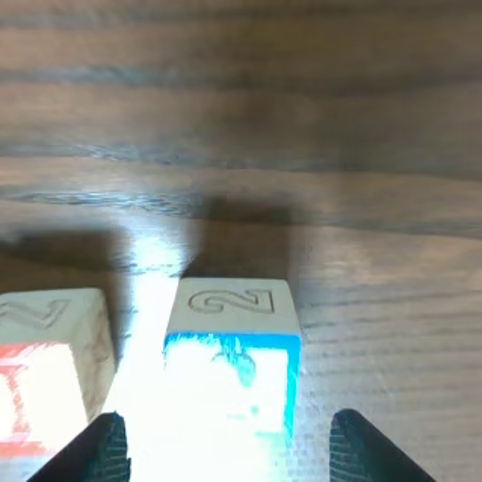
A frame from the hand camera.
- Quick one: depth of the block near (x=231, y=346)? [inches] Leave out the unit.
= 4.1
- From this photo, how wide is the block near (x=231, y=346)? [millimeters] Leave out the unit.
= 29
